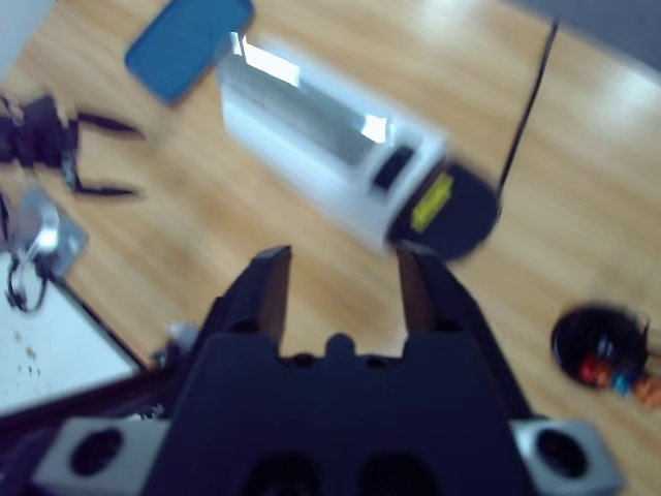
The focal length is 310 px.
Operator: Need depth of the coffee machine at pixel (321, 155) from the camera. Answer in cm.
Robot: around 25 cm
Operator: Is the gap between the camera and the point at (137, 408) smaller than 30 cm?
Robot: no
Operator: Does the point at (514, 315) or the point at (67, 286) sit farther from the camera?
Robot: the point at (67, 286)
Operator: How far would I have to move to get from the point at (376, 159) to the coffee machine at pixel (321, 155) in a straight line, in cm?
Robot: around 5 cm
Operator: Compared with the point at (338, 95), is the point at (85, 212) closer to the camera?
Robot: no
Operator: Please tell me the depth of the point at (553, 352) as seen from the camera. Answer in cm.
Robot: around 39 cm
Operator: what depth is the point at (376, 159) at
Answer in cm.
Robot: around 24 cm
